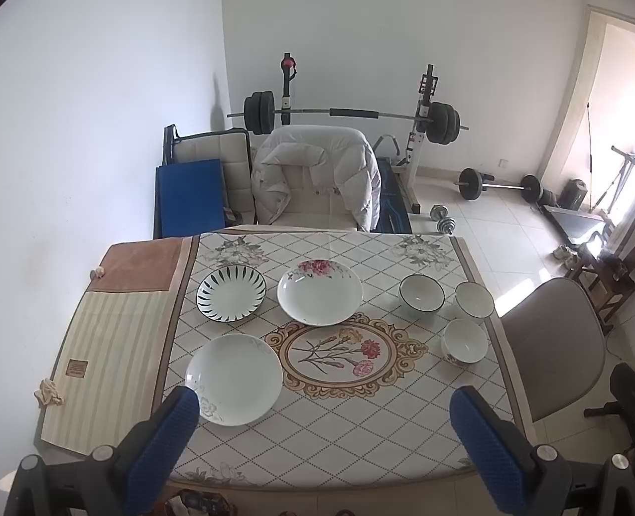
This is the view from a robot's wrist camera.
Between pixel (442, 110) and the patterned table at (346, 438), which is at greater depth?
=> Pixel (442, 110).
Need depth of pixel (247, 60) from the camera. Answer in meters.
=> 1.85m.
